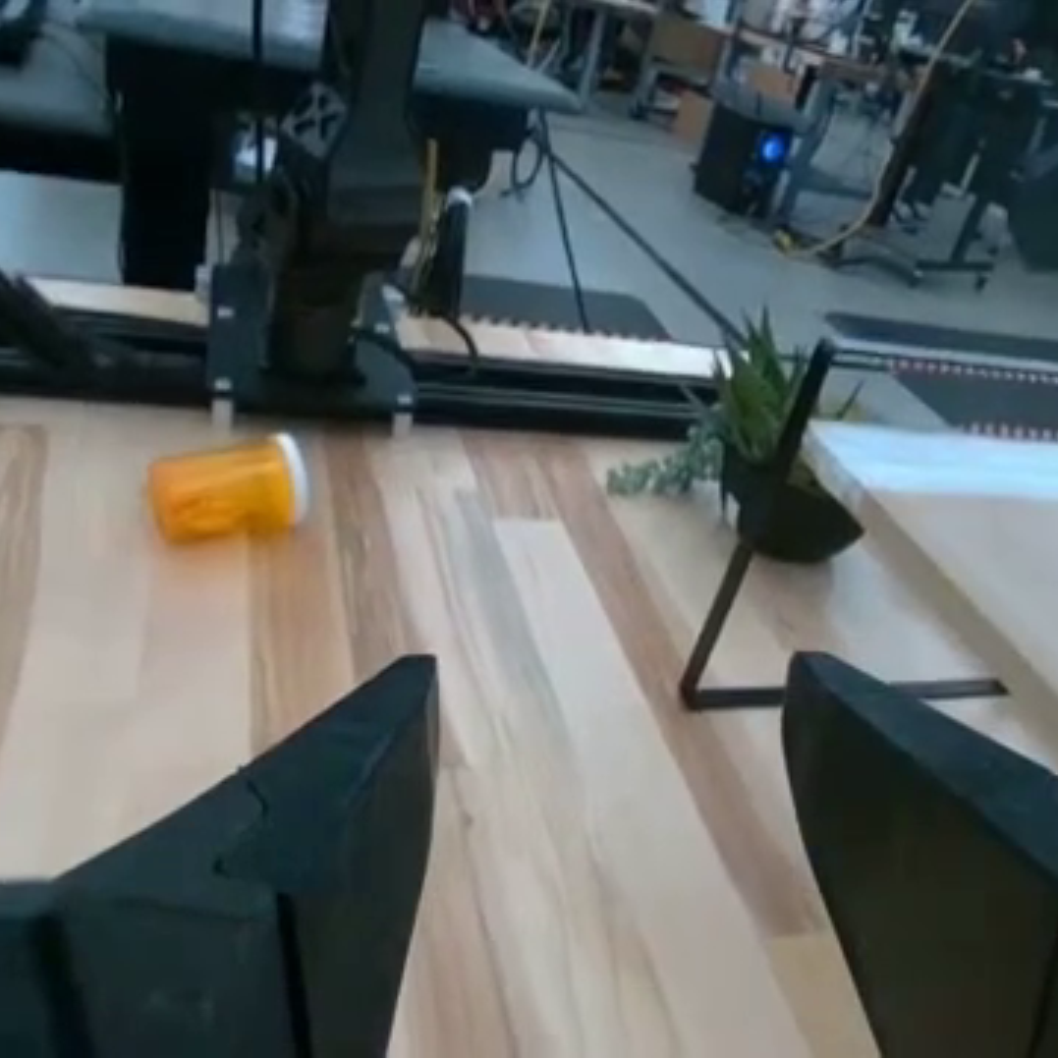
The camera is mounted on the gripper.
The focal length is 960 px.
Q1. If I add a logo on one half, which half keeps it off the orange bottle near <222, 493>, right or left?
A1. Right.

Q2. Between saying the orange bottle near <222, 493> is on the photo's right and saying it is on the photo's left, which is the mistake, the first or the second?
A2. The first.

